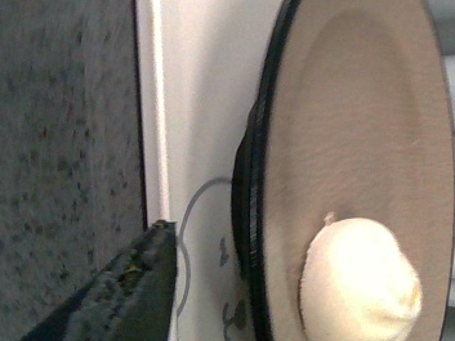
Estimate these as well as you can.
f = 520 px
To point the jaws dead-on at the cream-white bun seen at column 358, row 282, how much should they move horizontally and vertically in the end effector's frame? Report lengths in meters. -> 0.018 right and 0.076 down
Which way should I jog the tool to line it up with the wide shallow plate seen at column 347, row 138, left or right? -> right
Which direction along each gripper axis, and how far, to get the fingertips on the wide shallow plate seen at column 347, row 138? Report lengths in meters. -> 0.020 right, 0.059 down and 0.132 forward
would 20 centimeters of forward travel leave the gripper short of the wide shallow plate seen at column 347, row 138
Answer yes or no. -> no
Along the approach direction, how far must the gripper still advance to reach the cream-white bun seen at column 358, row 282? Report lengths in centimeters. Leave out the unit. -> 5.8
